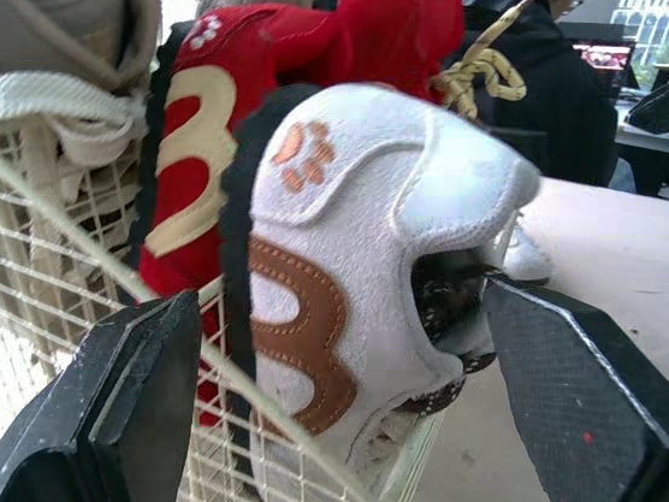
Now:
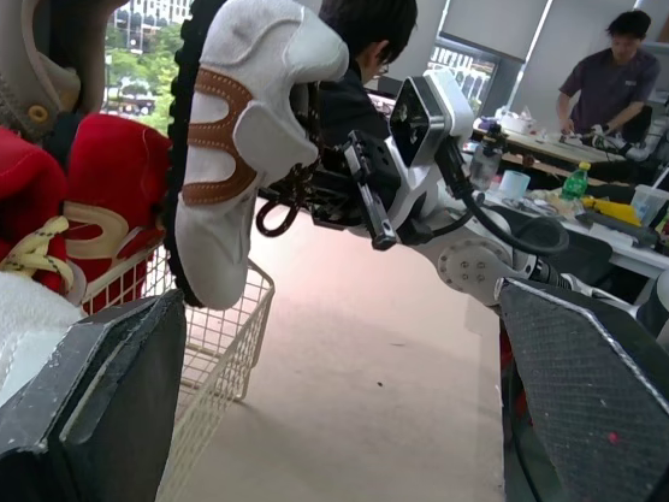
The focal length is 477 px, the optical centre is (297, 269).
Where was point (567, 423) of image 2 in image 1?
on the gripper
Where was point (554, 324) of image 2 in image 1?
on the gripper
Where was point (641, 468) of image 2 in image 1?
on the gripper
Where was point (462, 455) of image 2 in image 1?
out of view
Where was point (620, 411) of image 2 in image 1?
on the gripper
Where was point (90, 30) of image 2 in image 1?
out of view
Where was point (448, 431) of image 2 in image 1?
out of view
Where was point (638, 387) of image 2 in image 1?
on the gripper
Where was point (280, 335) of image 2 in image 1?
hidden
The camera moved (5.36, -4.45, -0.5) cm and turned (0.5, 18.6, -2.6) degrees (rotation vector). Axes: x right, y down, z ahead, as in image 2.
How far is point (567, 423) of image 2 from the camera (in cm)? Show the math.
Match in image 1: it moves with the camera, so can't triangulate
Depth ≈ 8.0 cm
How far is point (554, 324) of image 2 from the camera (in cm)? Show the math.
Match in image 1: it moves with the camera, so can't triangulate
Depth ≈ 8.5 cm
